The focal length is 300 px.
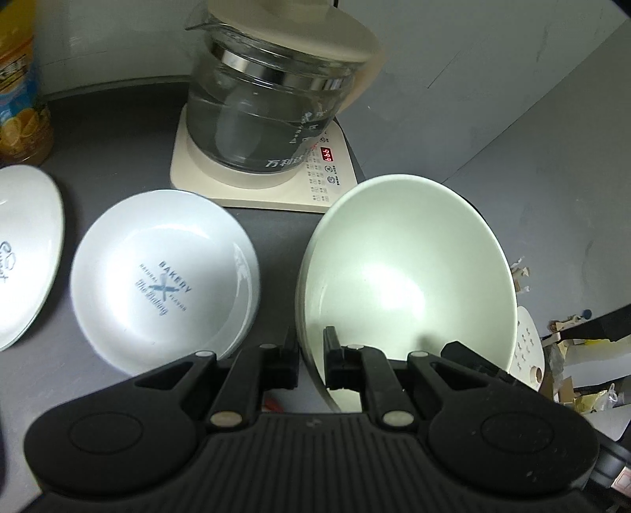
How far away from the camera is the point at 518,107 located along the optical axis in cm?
54.2

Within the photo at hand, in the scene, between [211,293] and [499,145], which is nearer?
[211,293]

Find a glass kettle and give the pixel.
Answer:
(268, 107)

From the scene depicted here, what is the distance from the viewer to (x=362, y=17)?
0.928 ft

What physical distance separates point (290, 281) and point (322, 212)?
0.09 m

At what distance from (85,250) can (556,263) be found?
0.91 metres

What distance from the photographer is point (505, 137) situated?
2.088ft

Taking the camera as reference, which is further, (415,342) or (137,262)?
(137,262)

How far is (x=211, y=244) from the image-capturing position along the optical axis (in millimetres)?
266

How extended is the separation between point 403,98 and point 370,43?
12.57 inches

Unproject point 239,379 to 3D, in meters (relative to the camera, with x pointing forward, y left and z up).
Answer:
(0.079, 0.022, -0.034)

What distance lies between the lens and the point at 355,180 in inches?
14.21

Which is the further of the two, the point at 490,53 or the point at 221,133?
the point at 490,53

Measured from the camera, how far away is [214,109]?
0.689 ft

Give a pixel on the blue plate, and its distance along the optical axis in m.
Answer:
(166, 282), 0.245 m

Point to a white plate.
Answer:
[24, 253]

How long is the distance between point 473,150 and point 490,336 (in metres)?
0.74

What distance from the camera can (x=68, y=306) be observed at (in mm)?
199

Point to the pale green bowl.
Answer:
(402, 276)

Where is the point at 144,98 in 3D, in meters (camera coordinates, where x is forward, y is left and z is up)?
(0.286, 0.217, 0.213)

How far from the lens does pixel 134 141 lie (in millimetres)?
284
